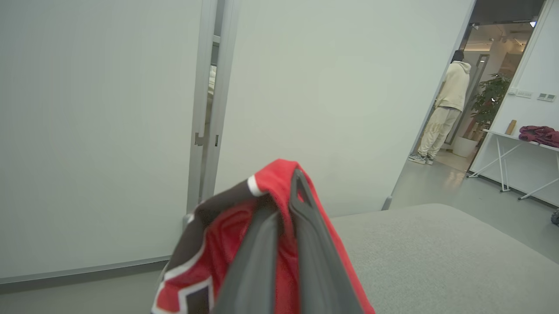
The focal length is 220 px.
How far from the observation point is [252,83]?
0.632 m

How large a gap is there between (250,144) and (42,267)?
68.4 centimetres

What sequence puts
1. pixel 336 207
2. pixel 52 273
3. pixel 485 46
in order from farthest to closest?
pixel 485 46 > pixel 336 207 > pixel 52 273

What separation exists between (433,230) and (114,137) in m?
0.926

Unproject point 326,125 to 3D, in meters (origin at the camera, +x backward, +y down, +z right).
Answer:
(-0.810, -0.117, 0.177)

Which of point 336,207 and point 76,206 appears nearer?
point 76,206

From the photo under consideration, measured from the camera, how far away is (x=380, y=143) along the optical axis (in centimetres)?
99.3

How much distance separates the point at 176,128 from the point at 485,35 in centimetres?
522.6

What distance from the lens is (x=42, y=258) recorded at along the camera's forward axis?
0.546 metres

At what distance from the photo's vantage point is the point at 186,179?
0.655 metres

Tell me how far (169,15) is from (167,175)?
411mm

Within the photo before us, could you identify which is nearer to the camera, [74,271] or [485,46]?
[74,271]

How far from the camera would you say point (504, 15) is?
9.966ft

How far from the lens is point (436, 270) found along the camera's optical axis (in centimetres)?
46.9

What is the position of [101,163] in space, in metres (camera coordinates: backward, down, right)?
(-0.535, 0.018, -0.455)

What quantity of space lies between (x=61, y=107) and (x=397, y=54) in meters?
1.064

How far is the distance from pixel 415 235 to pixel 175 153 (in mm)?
717

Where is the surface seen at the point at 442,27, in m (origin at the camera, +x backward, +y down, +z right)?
(-0.882, -0.552, 0.694)

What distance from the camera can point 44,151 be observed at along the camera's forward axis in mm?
471

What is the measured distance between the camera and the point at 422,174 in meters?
2.797

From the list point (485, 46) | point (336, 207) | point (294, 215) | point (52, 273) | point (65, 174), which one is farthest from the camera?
point (485, 46)

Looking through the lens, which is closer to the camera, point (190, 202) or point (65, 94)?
point (65, 94)

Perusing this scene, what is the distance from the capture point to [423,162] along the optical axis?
11.139 feet
